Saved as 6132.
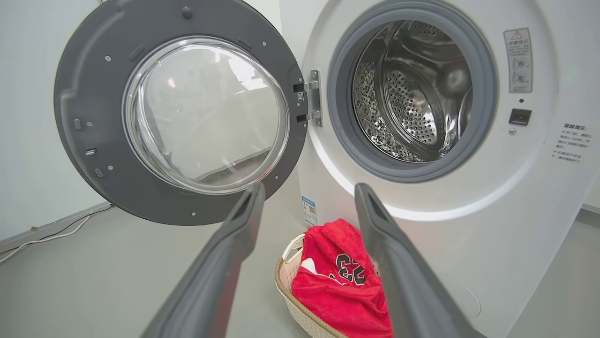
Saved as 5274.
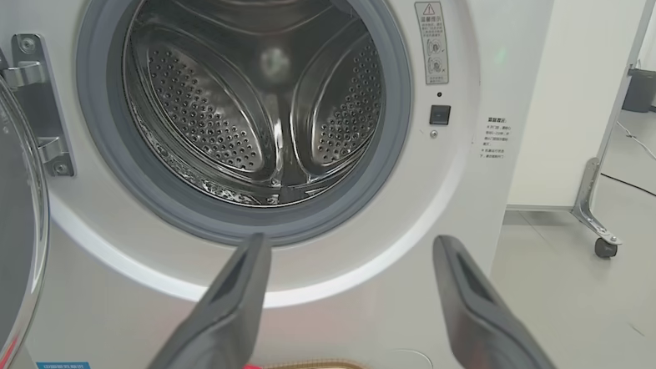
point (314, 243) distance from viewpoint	49.6 cm
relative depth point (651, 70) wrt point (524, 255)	173.3 cm
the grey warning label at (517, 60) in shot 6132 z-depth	29.4 cm
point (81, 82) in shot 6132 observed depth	32.2 cm
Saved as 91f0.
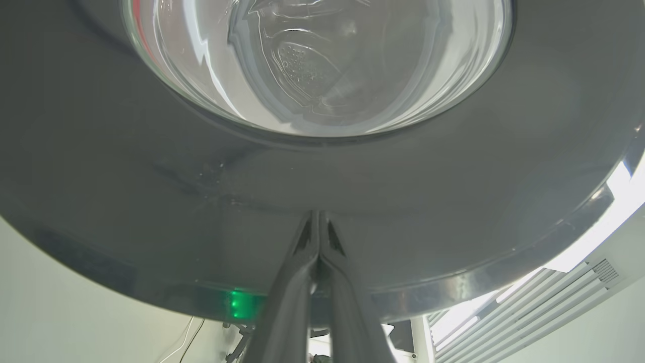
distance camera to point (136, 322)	80.2 cm
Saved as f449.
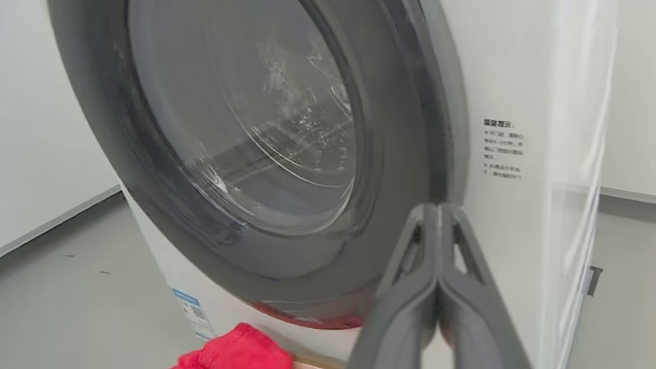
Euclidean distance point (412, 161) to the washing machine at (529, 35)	11.6 cm
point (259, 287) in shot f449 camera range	52.3 cm
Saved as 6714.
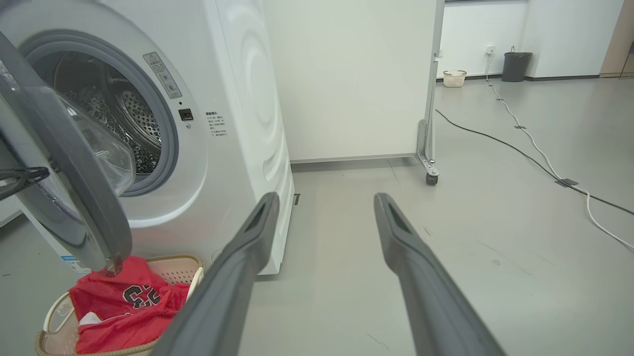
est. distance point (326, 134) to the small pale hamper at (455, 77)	245.3 cm
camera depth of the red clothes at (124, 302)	56.7 cm
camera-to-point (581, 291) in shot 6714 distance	56.9 cm
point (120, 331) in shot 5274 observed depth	50.7 cm
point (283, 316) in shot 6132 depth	57.8 cm
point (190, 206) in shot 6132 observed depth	46.7 cm
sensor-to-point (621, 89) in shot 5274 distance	103.5 cm
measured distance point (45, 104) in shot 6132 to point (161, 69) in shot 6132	91.0 cm
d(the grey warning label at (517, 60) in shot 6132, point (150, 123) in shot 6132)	53.4 cm
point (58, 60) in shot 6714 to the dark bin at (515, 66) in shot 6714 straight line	344.1 cm
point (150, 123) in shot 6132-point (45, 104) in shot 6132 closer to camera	point (150, 123) in shot 6132
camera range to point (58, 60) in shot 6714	48.3 cm
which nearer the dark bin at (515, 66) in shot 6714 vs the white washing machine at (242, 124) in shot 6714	the white washing machine
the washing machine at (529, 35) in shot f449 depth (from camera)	26.8 cm
